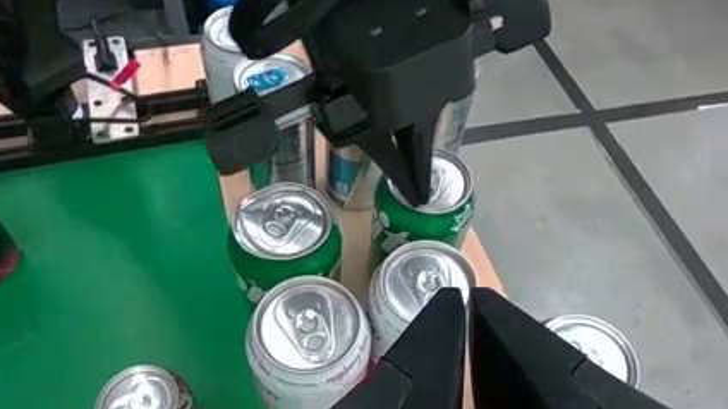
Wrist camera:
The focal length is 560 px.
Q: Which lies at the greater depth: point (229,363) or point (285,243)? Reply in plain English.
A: Of the two, point (229,363) and point (285,243), the farther is point (229,363).
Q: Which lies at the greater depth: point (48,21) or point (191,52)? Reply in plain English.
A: Of the two, point (48,21) and point (191,52), the farther is point (191,52).
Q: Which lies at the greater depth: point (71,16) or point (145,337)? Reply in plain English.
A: Of the two, point (71,16) and point (145,337), the farther is point (71,16).
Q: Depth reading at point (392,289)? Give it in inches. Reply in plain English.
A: From the lens, point (392,289) is about 11.9 inches away.
